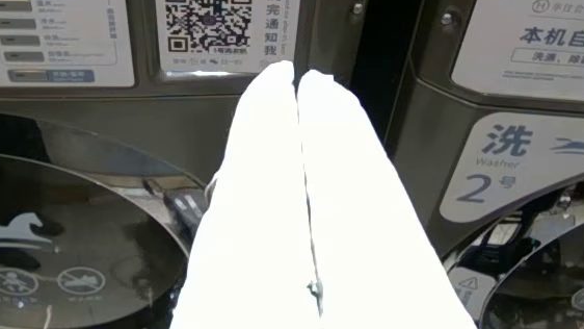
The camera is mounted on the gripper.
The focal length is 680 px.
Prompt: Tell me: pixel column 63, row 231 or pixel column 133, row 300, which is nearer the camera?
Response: pixel column 63, row 231

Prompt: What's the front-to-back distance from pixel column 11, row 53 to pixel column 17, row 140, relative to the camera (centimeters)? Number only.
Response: 9

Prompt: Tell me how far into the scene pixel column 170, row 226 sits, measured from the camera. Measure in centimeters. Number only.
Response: 68

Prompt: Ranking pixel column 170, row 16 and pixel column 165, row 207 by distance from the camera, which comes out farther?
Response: pixel column 165, row 207

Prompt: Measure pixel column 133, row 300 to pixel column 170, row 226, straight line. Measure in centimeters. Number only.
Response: 18

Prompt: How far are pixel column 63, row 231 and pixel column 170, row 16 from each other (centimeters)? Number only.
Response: 32

